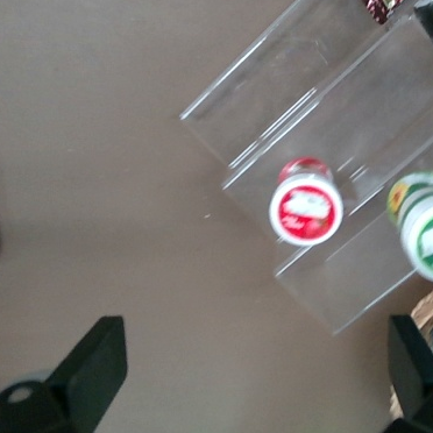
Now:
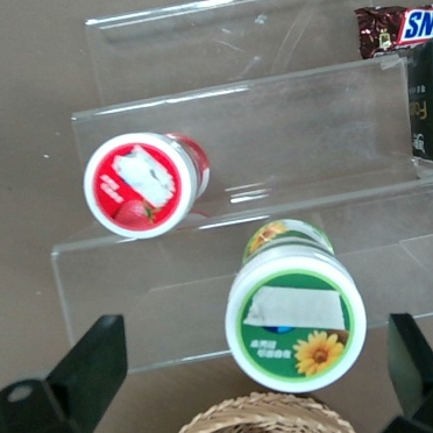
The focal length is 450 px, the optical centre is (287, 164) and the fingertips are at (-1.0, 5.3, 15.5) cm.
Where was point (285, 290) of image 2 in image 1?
out of view
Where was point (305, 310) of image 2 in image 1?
out of view
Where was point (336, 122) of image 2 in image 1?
[392, 88]
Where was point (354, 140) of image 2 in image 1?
[411, 91]
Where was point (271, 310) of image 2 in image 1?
out of view
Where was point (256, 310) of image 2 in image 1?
[425, 247]
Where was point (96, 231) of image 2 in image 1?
[295, 249]
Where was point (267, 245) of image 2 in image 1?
[405, 205]
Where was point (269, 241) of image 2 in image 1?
[404, 201]
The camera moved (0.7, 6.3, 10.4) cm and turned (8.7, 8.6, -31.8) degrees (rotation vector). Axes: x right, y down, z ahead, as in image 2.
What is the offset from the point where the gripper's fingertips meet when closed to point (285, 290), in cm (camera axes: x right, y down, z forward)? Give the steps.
Same point in image 1: out of view, so can't triangulate
Depth ~ 16.8 cm
Right of the camera = (x - centre x) * depth / focal length = (285 - 287) * 16.8 / 450 = -0.1 cm
Down from the camera = (y - centre y) * depth / focal length = (290 - 164) * 16.8 / 450 = 4.7 cm
Offset = (right, down, depth) - fingertips = (-0.1, 4.7, 16.8) - (-1.0, 5.3, 15.5) = (0.9, -0.6, 1.3) cm
Between the fingers? maybe
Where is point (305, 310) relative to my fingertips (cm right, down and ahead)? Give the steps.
Same point in image 1: out of view, so can't triangulate
Depth ~ 16.9 cm
Right of the camera = (x - centre x) * depth / focal length = (305 - 287) * 16.9 / 450 = 0.7 cm
Down from the camera = (y - centre y) * depth / focal length = (310 - 164) * 16.9 / 450 = 5.5 cm
Offset = (right, down, depth) - fingertips = (0.7, 5.5, 16.9) - (-1.0, 5.3, 15.5) = (1.7, 0.2, 1.4) cm
Between the fingers? maybe
